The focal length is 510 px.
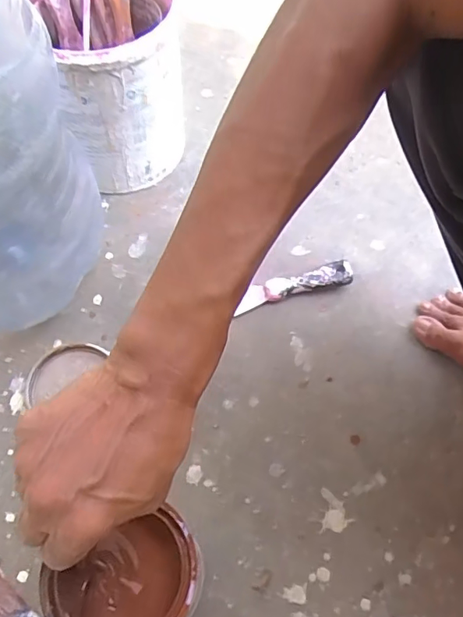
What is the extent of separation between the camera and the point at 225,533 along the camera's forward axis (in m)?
0.48

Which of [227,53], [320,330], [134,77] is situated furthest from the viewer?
[227,53]

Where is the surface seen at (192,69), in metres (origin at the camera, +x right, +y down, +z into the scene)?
(-0.056, -0.341, 0.737)

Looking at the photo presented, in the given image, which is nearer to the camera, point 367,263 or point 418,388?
point 418,388

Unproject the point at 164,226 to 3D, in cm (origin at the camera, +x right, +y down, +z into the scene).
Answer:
(-8.0, -9.9, 62.6)

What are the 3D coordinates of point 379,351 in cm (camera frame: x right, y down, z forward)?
(16.3, 4.7, 55.6)

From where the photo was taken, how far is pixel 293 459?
50.7cm

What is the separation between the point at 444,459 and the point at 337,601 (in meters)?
0.17

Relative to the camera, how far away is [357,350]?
0.56 metres

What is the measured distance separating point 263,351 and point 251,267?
295mm

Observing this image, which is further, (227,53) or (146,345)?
(227,53)

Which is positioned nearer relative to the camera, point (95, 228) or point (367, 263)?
point (95, 228)

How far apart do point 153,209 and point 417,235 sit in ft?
1.07

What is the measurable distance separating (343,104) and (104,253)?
1.326 ft

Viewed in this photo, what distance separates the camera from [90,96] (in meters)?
0.52

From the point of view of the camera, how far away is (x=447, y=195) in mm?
331

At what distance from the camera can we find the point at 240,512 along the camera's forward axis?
48.5 centimetres

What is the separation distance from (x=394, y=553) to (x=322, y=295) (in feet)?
0.89

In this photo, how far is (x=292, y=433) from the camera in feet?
1.70

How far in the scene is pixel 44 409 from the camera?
271 millimetres

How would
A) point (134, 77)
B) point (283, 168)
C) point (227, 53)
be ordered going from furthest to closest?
point (227, 53) > point (134, 77) > point (283, 168)

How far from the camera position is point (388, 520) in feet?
1.58

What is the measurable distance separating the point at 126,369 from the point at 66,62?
0.34 meters
